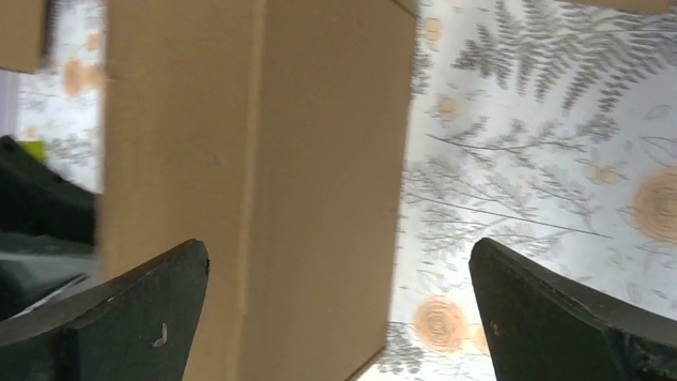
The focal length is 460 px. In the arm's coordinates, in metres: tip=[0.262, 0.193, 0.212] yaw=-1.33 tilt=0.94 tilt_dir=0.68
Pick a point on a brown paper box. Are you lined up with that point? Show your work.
Brown paper box: at (262, 32)
Where the gripper would land if it went straight down: (488, 202)
Error right in the image ≈ -0.057 m
Error up in the image ≈ 0.084 m
Image right, in the arm's axes = (cos(yaw), sin(yaw)) = (cos(-1.33), sin(-1.33)) = (0.238, -0.971)
Image up, in the arm's axes = (-sin(yaw), cos(yaw)) = (0.971, 0.238)
Move = error right · image right + error up · image up = -0.057 · (0.238, -0.971) + 0.084 · (0.971, 0.238) = (0.068, 0.075) m
Goal = tip + move = (0.262, 0.193) + (0.068, 0.075) = (0.330, 0.268) m
Length of the move = √(0.068² + 0.075²) = 0.101 m
Lined up (within 0.02 m)? 0.101 ≥ 0.02, so no
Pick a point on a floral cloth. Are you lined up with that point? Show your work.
Floral cloth: at (599, 145)
Where the gripper would land if it went straight down: (488, 202)
Error right in the image ≈ 0.068 m
Error up in the image ≈ 0.039 m
Image right, in the arm's axes = (cos(yaw), sin(yaw)) = (cos(-1.33), sin(-1.33)) = (0.238, -0.971)
Image up, in the arm's axes = (-sin(yaw), cos(yaw)) = (0.971, 0.238)
Move = error right · image right + error up · image up = 0.068 · (0.238, -0.971) + 0.039 · (0.971, 0.238) = (0.054, -0.057) m
Goal = tip + move = (0.262, 0.193) + (0.054, -0.057) = (0.316, 0.136) m
Length of the move = √(0.054² + (-0.057)²) = 0.079 m
Lined up (within 0.02 m)? 0.079 ≥ 0.02, so no
